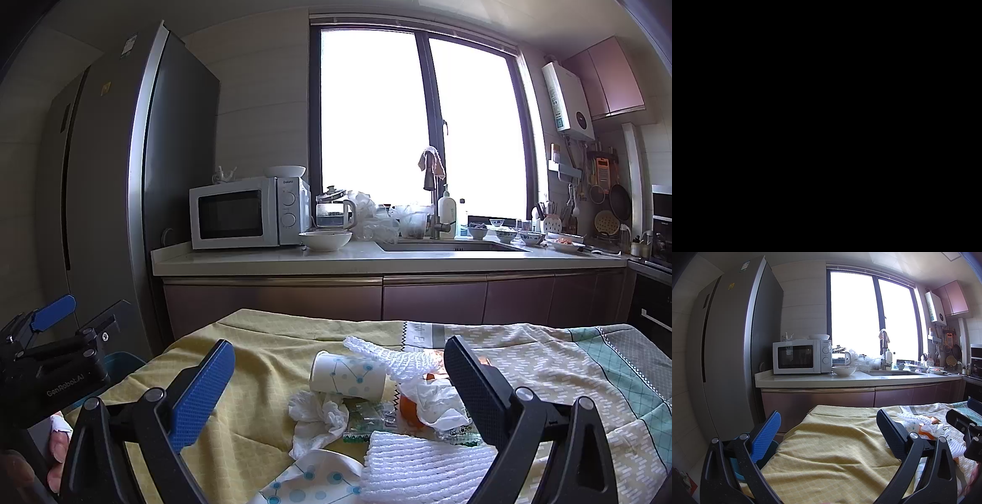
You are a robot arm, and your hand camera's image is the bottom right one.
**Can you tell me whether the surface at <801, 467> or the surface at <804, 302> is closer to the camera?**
the surface at <801, 467>

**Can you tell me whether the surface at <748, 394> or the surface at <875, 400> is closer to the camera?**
the surface at <748, 394>

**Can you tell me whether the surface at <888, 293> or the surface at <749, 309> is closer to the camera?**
the surface at <749, 309>

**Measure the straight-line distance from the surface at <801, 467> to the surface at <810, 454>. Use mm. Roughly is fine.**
46 millimeters

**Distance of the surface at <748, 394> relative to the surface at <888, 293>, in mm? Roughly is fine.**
1984 millimeters

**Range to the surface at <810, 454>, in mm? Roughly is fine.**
235 millimeters

